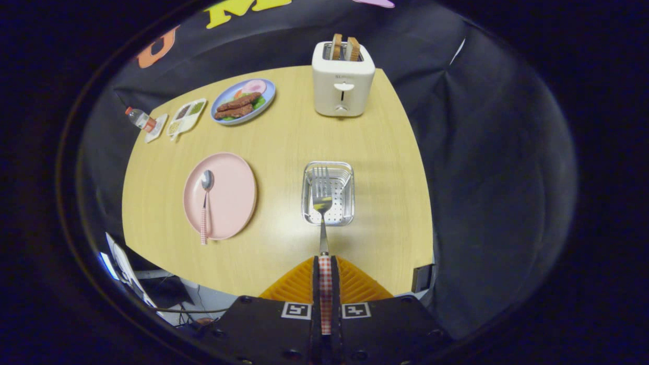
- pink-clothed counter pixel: Not found.
- front-most of the surface at (463, 178), the spoon: The spoon.
- estimated depth of the counter near (284, 145): 372 mm.
- range to the pink plate: 329 mm.
